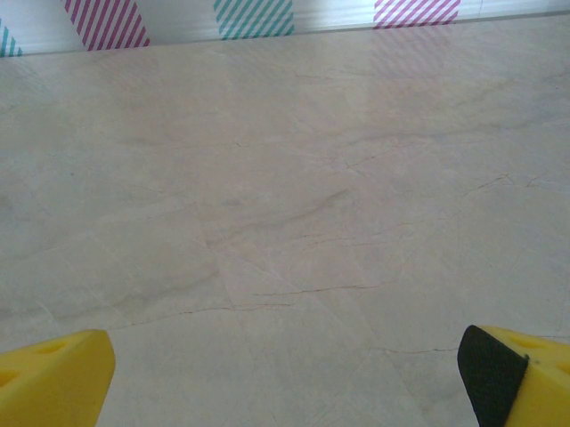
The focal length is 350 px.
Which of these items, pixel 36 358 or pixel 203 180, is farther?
pixel 203 180

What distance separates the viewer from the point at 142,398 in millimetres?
157

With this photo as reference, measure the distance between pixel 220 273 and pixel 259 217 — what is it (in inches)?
1.74

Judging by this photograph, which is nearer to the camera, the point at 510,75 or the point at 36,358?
the point at 36,358

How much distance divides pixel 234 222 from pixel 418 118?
0.16 metres

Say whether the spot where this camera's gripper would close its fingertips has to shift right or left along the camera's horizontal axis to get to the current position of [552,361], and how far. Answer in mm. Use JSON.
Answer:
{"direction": "right", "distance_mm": 53}

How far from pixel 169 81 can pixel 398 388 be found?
0.33 m

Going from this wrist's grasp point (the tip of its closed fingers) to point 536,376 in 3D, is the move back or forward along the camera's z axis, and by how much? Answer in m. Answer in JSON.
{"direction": "back", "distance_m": 0.026}

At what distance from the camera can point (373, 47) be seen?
0.35 metres

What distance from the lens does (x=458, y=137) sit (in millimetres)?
247

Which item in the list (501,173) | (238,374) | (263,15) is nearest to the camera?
(238,374)

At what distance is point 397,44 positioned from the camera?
1.131ft

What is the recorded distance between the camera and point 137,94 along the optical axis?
1.113ft

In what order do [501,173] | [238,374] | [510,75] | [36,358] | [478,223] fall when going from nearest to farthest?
[36,358], [238,374], [478,223], [501,173], [510,75]

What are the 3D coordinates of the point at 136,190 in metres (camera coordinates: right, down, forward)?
(-0.103, -0.017, 0.248)

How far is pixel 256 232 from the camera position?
21.1 centimetres

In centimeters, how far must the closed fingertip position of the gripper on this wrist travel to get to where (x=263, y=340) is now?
8.0

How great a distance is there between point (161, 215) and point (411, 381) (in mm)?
172

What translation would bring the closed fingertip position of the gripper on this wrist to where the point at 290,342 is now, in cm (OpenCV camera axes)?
(0.3, 2.6, 7.3)

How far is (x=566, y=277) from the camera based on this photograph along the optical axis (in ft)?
0.56

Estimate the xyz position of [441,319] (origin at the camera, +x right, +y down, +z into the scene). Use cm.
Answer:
(7.6, 5.0, 16.5)

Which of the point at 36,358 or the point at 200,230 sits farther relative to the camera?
the point at 200,230

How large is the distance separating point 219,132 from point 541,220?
0.23m

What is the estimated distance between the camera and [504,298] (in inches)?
6.60

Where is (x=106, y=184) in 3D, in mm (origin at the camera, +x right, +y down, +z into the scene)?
(-129, -22, 257)

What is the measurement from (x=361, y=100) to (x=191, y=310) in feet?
0.70

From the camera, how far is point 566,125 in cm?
24.2
